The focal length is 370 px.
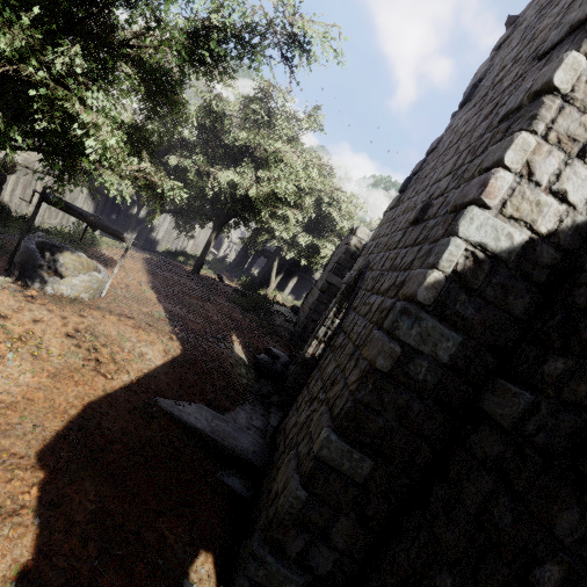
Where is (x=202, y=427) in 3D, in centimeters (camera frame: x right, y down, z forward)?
(-163, 239, 640)

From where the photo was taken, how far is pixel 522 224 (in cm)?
411

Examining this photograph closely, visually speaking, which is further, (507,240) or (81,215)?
(81,215)

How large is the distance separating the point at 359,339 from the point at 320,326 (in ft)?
12.5

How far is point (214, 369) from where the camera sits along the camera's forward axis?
863cm

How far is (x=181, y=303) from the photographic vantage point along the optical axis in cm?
1167

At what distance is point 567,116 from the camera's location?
13.3ft

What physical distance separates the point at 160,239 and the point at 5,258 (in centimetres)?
2131

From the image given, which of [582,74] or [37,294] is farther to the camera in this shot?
[37,294]

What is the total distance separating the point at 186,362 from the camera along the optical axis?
792 cm

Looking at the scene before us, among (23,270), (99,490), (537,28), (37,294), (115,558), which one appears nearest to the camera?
(115,558)

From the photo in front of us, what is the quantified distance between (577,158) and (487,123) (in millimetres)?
1730

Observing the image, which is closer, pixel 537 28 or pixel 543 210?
pixel 543 210

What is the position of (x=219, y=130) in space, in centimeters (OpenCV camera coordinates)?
(-298, -647, 1484)

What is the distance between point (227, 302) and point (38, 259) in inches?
302

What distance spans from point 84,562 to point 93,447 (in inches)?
59.4

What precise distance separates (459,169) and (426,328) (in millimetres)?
2653

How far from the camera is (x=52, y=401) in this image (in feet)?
16.7

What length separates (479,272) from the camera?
13.6ft

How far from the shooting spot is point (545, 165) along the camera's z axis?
4.08m

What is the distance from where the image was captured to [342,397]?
462 centimetres

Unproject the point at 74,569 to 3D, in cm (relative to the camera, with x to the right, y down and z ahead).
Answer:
(-225, 284, 354)

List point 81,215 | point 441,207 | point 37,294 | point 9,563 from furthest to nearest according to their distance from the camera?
point 81,215, point 37,294, point 441,207, point 9,563
